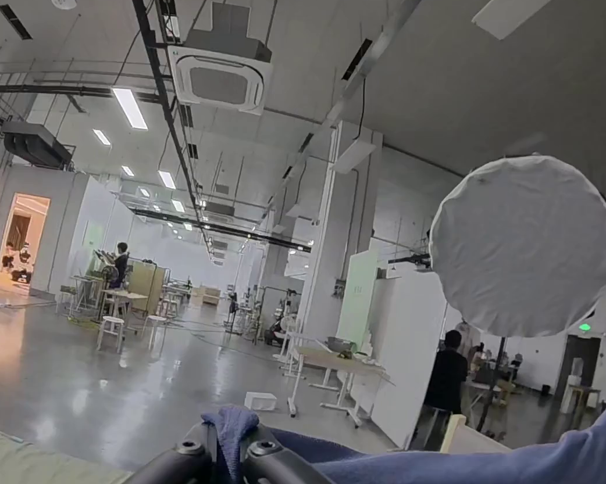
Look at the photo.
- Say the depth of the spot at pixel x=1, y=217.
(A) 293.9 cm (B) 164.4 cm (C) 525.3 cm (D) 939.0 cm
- C
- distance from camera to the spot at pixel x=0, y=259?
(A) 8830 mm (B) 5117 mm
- B
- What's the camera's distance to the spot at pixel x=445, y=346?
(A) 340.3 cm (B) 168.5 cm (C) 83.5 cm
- A
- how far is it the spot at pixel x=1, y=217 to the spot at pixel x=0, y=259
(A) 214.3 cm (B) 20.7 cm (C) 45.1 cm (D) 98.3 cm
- D
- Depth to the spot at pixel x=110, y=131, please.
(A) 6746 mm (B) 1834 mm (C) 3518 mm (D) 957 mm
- A
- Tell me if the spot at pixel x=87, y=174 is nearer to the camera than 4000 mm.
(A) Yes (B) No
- B
